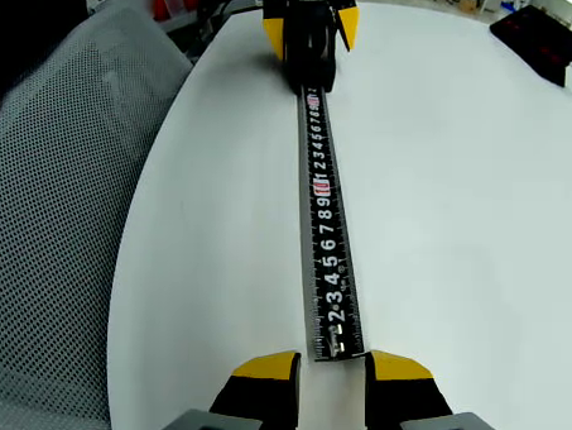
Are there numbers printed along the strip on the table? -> Yes, white numbers run along its length.
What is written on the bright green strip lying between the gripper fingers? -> The strip is black, not green; it has ruler numbers.
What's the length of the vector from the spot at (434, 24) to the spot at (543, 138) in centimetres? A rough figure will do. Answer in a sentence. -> The spot at (543, 138) lies at a distance from the spot at (434, 24) of about 33 cm.
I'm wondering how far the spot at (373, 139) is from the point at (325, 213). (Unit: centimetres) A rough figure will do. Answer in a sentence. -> distance from the point at (325, 213) to the spot at (373, 139) is roughly 8 cm
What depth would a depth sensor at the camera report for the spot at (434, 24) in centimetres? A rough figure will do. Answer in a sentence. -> The camera sees the spot at (434, 24) at a depth of 36 cm.
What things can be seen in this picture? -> Measuring tape, white tabletop, gripper fingers, grey mesh surface, black and yellow object, dark item at upper right.
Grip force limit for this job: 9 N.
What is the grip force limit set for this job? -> The grip force limit is 9 N.
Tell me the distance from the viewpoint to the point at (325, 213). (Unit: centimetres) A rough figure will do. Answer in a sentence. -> Along the camera's viewing axis, the point at (325, 213) is 17 cm out.
